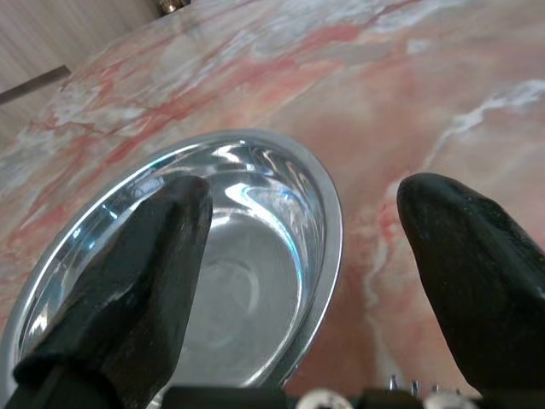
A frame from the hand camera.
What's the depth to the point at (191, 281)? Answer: Looks like 82 mm.
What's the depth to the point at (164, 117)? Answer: Looks like 347 mm.
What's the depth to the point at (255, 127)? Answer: Looks like 265 mm.
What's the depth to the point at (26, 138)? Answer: Looks like 488 mm.
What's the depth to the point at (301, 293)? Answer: Looks like 154 mm.
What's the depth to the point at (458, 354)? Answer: Looks like 75 mm.
